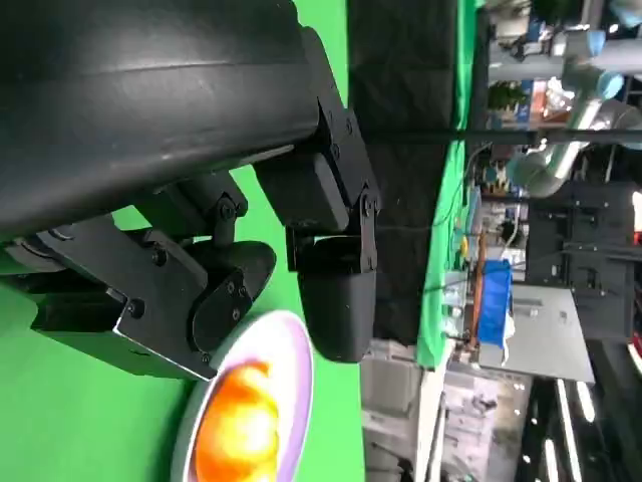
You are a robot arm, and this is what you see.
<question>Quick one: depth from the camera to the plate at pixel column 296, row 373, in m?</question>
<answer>0.407</answer>
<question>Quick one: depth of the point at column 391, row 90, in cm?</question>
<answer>88.6</answer>
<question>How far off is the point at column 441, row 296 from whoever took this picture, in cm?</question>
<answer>106.8</answer>
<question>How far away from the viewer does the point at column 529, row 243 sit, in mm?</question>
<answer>2441</answer>
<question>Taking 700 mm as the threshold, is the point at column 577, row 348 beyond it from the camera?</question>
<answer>yes</answer>
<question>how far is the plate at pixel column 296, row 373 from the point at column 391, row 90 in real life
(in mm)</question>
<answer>699</answer>
